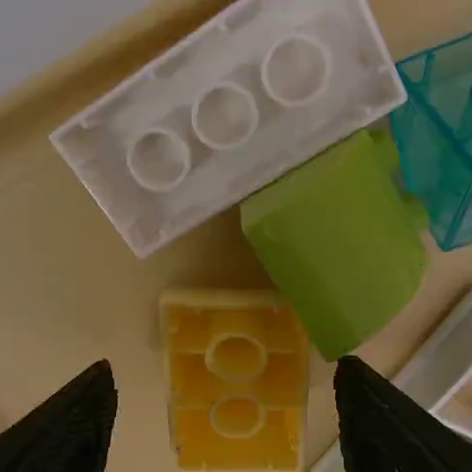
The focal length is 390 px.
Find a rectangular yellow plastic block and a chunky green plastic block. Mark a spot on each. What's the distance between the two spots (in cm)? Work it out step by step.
Rectangular yellow plastic block: pixel (237, 393), depth: about 9.0 cm
Chunky green plastic block: pixel (345, 251), depth: about 7.2 cm
Difference across the image: about 3.9 cm
Depth difference = 9.0 - 7.2 = 1.8 cm
Distance = sqrt(difference across the image^2 + depth difference^2) = sqrt(3.9^2 + 1.8^2) = 4.3 cm
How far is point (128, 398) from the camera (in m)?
0.117
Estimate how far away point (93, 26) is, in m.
0.084
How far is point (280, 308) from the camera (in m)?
0.086
